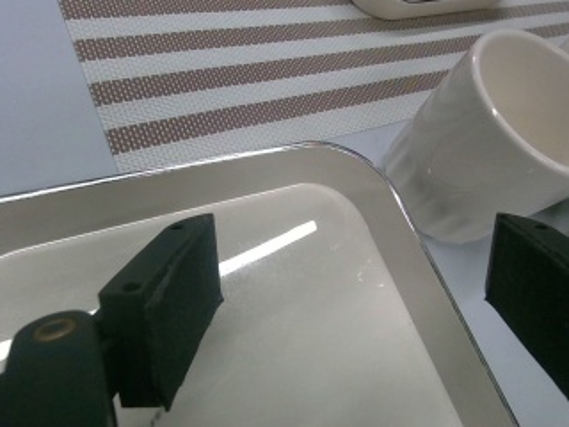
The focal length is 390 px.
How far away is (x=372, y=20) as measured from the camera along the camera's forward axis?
22.4 centimetres

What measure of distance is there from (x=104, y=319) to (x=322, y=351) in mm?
86

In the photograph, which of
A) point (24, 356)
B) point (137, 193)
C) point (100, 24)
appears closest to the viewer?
point (24, 356)

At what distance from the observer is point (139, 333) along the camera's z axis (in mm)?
68

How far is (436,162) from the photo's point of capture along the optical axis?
13.9 cm

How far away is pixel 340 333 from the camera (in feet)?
0.456

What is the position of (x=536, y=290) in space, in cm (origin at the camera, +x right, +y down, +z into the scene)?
(5.2, 1.6, 7.5)

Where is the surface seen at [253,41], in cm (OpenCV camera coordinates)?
(-1.5, -8.4, 19.1)

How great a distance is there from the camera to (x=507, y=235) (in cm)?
8.4

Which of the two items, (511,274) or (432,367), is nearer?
(511,274)

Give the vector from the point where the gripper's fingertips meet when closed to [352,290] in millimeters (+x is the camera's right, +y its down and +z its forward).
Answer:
(7, 22, 34)

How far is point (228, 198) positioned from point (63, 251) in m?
0.055

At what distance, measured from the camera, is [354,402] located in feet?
0.427

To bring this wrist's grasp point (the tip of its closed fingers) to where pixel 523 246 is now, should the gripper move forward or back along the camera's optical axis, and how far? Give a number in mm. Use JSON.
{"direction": "back", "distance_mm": 33}

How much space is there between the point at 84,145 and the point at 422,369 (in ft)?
0.491

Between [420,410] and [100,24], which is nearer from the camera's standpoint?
[420,410]

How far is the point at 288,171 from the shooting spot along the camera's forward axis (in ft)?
0.490

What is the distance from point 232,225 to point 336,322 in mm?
53

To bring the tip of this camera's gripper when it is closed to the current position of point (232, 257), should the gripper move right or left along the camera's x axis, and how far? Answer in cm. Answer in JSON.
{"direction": "left", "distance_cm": 3.8}

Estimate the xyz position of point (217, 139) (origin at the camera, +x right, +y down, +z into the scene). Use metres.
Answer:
(-0.027, -0.031, 0.163)

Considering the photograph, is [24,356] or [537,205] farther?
[537,205]

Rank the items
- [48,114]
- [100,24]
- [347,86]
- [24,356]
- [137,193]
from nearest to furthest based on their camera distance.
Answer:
[24,356]
[137,193]
[48,114]
[100,24]
[347,86]

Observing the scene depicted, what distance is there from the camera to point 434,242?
0.169 meters

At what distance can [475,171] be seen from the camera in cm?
12.6

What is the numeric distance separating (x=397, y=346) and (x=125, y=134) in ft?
0.430

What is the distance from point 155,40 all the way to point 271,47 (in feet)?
0.176

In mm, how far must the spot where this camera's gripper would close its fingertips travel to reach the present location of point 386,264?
47
